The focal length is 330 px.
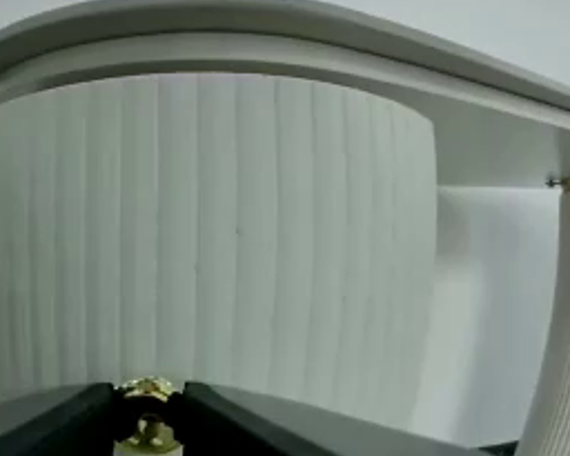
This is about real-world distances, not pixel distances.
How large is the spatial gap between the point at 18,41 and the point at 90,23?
47 mm

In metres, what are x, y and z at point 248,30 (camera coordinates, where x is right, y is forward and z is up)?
(-0.013, 0.157, 0.099)

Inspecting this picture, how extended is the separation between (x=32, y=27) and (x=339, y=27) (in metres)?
0.160

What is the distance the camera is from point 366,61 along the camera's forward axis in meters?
0.189

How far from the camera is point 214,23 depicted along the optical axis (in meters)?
0.149

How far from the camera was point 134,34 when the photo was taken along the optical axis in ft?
0.474

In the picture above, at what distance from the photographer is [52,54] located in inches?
5.56

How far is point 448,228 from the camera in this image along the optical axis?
0.834m

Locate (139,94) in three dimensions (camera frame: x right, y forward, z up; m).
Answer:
(-0.050, 0.109, 0.050)

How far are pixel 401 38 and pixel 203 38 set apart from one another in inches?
4.27

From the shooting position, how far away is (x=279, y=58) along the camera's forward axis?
0.166 metres

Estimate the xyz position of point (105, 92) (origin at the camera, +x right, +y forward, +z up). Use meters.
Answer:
(-0.063, 0.106, 0.051)

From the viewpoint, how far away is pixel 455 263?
2.751ft

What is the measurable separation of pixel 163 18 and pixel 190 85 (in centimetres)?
5.9

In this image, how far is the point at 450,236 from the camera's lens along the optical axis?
2.739 feet

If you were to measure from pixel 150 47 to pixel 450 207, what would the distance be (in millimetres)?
824

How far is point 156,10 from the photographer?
0.436ft
